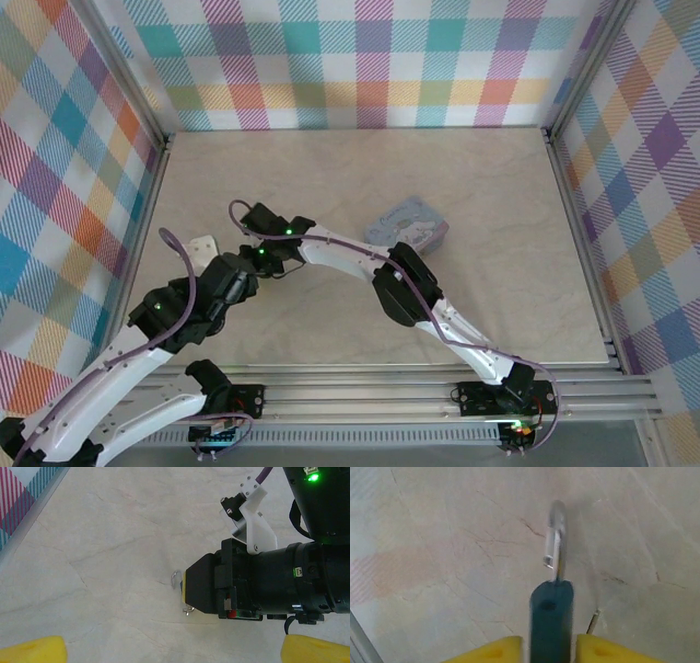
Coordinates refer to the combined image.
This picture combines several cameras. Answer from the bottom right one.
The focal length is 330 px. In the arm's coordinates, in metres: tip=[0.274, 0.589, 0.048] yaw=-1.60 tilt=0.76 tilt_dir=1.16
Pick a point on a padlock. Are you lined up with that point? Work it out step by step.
Padlock: at (552, 635)
Spot straight below the gripper: (547, 652)
Gap right in the image ≈ 0.003 m
Gap up in the image ≈ 0.006 m
Image right, in the arm's axes = (cos(yaw), sin(yaw)) = (cos(-1.60), sin(-1.60)) = (-0.029, -1.000)
Image up, in the arm's axes = (-sin(yaw), cos(yaw)) = (1.000, -0.029)
Move = gap right * image right + gap up * image up = 0.003 * (-0.029, -1.000) + 0.006 * (1.000, -0.029) = (0.006, -0.003) m
Target = tip + move = (0.274, 0.589) + (0.006, -0.003) = (0.280, 0.586) m
Length of the move = sqrt(0.006^2 + (-0.003)^2) = 0.007 m
Lined up (within 0.02 m)? 0.007 < 0.02, so yes
